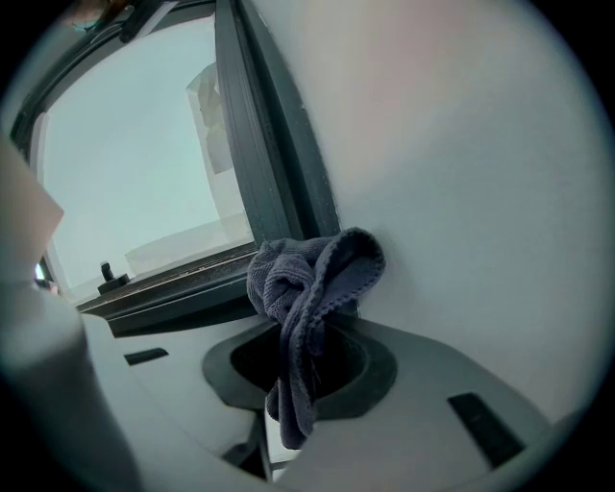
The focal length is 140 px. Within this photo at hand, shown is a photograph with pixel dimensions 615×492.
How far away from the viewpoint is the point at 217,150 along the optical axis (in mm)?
176

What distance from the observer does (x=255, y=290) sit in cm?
9.6

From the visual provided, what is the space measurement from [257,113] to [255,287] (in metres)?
0.15

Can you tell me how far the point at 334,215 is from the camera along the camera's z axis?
103 mm

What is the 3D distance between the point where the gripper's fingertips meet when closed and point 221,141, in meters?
0.24

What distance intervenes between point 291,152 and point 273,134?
3.0 cm

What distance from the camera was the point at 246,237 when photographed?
27.0 cm

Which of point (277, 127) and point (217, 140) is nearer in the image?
point (277, 127)

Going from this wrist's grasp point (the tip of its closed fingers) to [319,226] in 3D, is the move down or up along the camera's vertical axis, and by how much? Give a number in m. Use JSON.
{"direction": "up", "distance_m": 0.065}

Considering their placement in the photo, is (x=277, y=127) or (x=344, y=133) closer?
(x=344, y=133)

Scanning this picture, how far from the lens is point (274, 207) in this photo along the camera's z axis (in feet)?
0.36

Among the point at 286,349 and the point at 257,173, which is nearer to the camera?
the point at 286,349

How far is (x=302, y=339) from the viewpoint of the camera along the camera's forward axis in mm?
72

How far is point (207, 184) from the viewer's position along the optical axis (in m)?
0.25

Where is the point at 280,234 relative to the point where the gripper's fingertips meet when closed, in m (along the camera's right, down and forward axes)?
(-0.014, -0.059, 0.007)

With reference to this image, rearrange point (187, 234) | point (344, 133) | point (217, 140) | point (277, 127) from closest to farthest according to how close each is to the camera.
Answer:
point (344, 133) < point (277, 127) < point (217, 140) < point (187, 234)

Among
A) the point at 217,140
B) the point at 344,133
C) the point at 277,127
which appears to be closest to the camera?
the point at 344,133

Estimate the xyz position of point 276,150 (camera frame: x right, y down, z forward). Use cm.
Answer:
(-2.5, -7.6, 10.7)

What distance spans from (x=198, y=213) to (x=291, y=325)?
0.30 metres

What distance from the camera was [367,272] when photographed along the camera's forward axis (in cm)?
8.3

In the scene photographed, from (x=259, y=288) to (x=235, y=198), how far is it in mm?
241

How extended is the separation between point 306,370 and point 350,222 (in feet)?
0.33

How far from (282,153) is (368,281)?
4.45 inches

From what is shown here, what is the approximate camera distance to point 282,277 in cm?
8.4

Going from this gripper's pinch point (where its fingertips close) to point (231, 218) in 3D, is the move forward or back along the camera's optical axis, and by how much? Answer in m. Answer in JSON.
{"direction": "forward", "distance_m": 0.172}

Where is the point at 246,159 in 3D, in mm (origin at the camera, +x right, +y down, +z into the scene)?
(-48, -67, 101)

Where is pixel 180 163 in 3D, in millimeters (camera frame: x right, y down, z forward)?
(-257, -161, 217)
